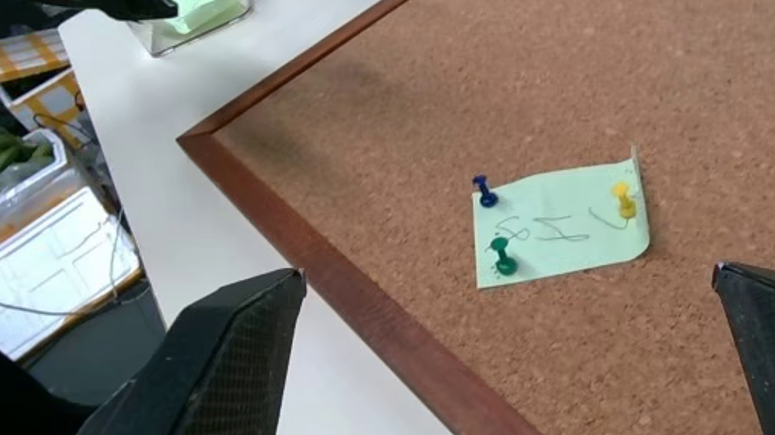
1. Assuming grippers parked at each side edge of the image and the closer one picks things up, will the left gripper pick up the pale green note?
No.
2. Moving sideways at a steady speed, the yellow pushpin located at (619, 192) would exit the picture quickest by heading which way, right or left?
Right.
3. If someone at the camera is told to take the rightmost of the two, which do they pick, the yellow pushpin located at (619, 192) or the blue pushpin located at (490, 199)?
The yellow pushpin.
